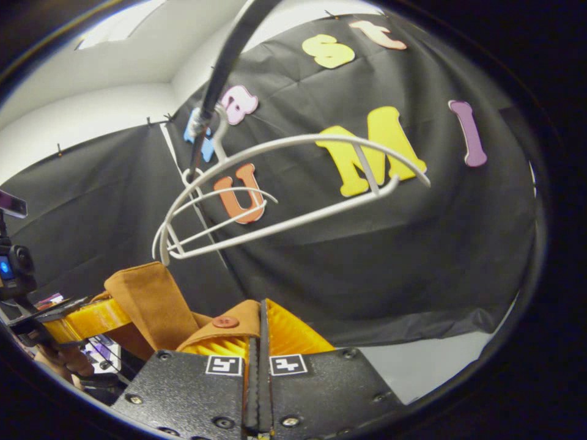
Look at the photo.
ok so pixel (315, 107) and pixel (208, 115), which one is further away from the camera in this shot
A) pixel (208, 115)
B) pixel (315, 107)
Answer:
B)
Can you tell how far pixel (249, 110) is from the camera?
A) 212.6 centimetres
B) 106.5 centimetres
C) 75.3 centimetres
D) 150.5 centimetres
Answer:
C)
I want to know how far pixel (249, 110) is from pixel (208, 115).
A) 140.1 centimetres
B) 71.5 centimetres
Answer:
B)
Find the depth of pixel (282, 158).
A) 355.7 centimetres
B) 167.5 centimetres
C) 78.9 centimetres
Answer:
C)
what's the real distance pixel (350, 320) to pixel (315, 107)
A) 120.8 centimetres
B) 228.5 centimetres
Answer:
A)
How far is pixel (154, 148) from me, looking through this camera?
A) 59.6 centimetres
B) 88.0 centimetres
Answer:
B)
